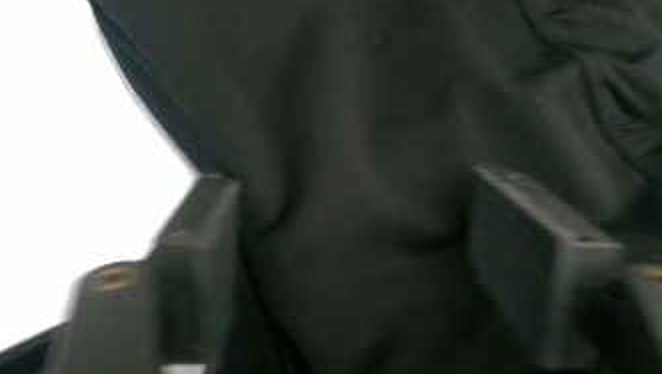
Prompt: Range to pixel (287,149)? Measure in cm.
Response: About 9.4 centimeters.

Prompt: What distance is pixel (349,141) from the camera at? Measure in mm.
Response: Roughly 94 millimeters from the viewpoint.

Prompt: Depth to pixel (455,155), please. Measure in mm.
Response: 96 millimeters.

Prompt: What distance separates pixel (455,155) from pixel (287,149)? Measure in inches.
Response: Around 1.5 inches, point to point.

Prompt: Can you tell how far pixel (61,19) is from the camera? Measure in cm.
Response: I'd estimate 12.2 centimeters.

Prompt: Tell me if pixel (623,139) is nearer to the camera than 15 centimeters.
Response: yes

